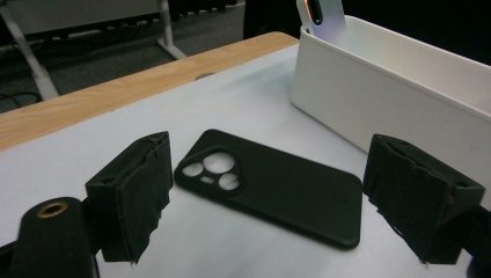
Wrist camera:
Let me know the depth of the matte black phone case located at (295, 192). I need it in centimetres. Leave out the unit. 21.9
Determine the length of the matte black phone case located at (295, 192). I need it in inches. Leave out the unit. 6.3
